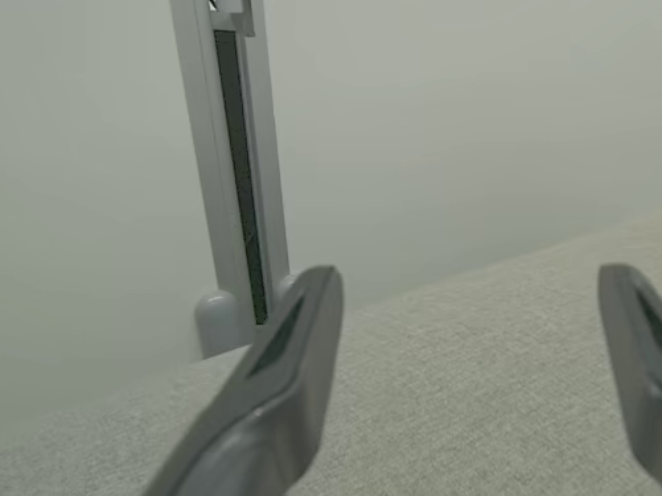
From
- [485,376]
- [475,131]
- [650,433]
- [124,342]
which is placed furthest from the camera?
[475,131]

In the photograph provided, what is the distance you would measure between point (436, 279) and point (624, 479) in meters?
0.553

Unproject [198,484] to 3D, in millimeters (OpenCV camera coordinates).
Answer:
(-13, 25, 72)

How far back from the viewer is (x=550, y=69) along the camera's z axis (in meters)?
0.708

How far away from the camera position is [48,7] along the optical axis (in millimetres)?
525

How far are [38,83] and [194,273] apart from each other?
205 mm

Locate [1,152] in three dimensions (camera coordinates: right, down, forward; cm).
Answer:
(-24.2, -7.3, 54.8)

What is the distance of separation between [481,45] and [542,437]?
1.726 feet

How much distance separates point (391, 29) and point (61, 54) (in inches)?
10.93

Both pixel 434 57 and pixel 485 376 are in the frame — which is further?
pixel 434 57

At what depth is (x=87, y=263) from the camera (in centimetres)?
60.4

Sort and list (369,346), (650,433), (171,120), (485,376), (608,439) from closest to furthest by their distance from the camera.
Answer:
(650,433)
(608,439)
(485,376)
(369,346)
(171,120)

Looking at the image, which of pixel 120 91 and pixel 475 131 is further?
pixel 475 131

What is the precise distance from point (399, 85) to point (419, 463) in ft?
1.585

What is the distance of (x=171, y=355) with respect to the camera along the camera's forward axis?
664 mm

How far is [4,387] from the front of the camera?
60.9 cm

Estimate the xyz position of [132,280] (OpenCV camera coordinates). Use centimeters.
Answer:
(-17.0, 2.8, 62.5)

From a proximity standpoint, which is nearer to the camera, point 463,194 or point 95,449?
point 95,449

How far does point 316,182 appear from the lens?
0.653m

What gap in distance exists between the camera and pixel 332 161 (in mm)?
652

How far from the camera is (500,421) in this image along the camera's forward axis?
0.243m

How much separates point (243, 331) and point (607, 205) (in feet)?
1.640

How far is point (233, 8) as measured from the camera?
0.571 meters
